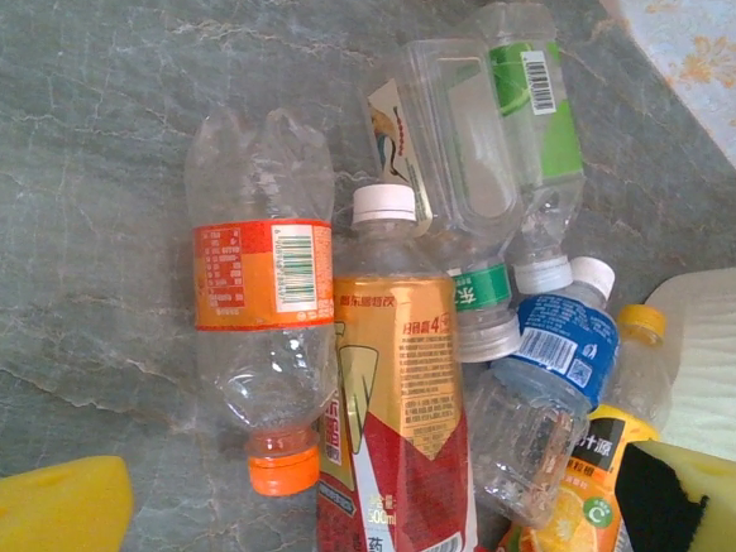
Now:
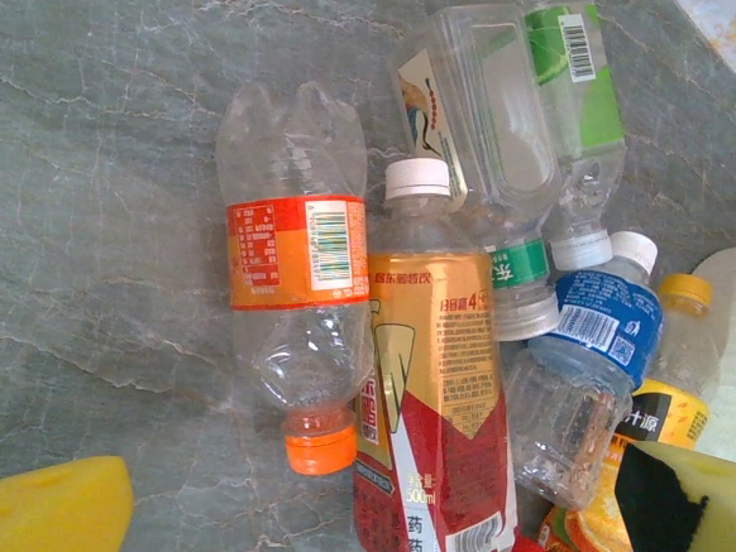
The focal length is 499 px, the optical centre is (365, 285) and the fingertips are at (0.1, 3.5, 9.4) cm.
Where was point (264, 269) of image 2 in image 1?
[230, 291]
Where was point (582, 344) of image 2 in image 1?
[542, 366]
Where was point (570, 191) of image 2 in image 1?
[532, 218]
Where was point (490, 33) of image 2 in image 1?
[455, 66]
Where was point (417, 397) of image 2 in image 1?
[380, 418]
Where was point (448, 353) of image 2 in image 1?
[410, 375]
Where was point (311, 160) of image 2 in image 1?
[279, 185]
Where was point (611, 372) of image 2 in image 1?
[569, 393]
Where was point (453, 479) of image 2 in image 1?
[414, 500]
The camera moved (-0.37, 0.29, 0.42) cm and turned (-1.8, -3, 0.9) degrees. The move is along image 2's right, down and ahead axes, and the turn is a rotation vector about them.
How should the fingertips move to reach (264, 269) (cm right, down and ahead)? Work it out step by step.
In image 1: (230, 291)
Lens distortion: small
Corrected for the turn = (230, 291) rotated by (1.8, 3, -0.9) degrees = (258, 277)
Parallax in y = 277 − 269 = 8 px, too small to triangulate
Estimated depth ≈ 18.6 cm
Right of the camera = (x − centre x) × depth ÷ focal length = (264 − 365) × 18.6 ÷ 499 = -3.8 cm
Down from the camera = (y − centre y) × depth ÷ focal length = (269 − 285) × 18.6 ÷ 499 = -0.6 cm
From the fingertips = (right, down, depth) − fingertips = (-3.8, -0.6, 18.6) − (0.1, 3.5, 9.4) = (-3.9, -4.1, 9.2) cm
Between the fingers? no
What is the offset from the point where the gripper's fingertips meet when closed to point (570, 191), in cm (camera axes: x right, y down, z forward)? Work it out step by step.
In image 1: (532, 218)
Lens distortion: small
Corrected for the turn = (532, 218) rotated by (1.8, 3, -0.9) degrees = (561, 198)
Parallax in x = 561 − 570 = -9 px, too small to triangulate
Estimated depth ≈ 26.4 cm
Right of the camera = (x − centre x) × depth ÷ focal length = (570 − 365) × 26.4 ÷ 499 = 10.8 cm
Down from the camera = (y − centre y) × depth ÷ focal length = (191 − 285) × 26.4 ÷ 499 = -5.0 cm
From the fingertips = (right, down, depth) − fingertips = (10.8, -5.0, 26.4) − (0.1, 3.5, 9.4) = (10.7, -8.5, 17.0) cm
Between the fingers? no
